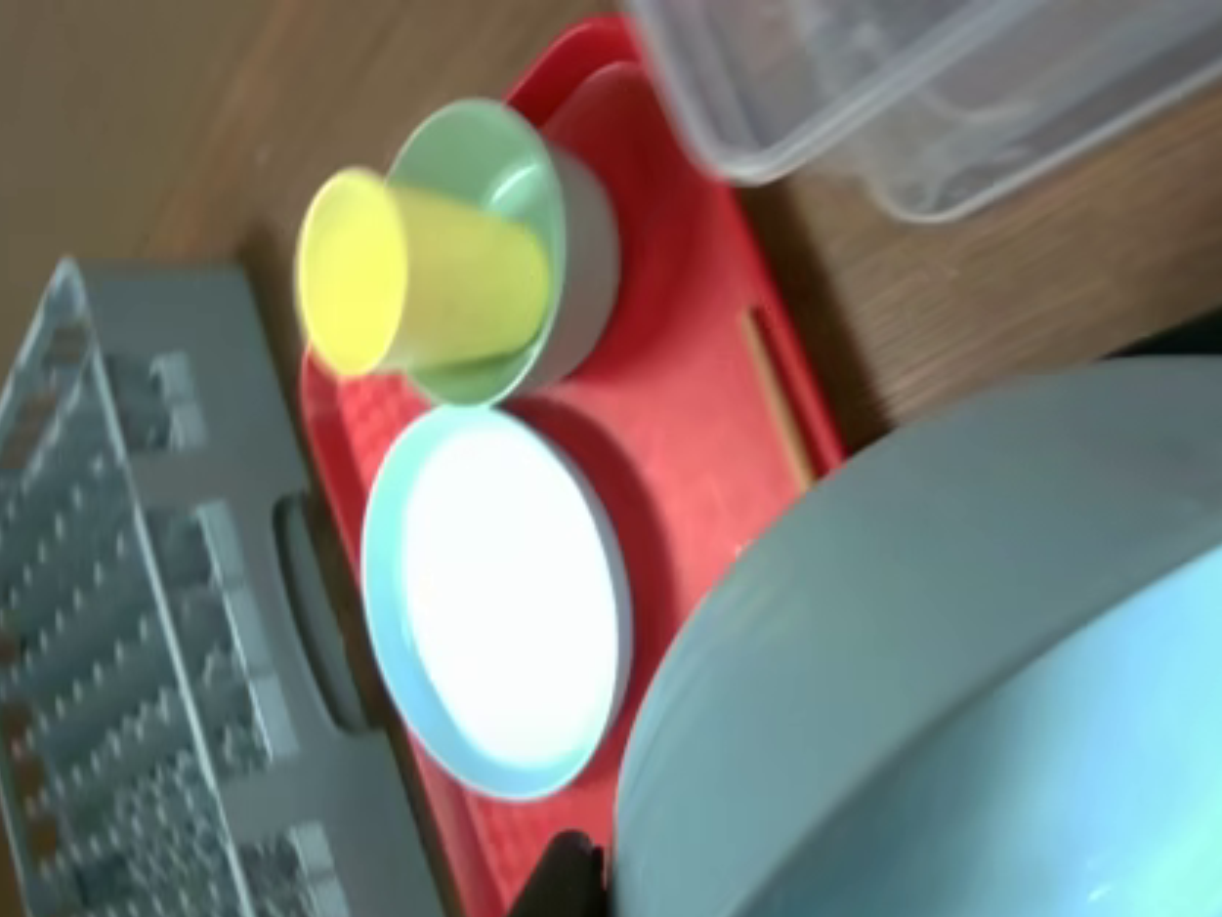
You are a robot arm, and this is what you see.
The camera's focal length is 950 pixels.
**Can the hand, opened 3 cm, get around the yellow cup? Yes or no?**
no

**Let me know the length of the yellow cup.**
approx. 9.9 cm

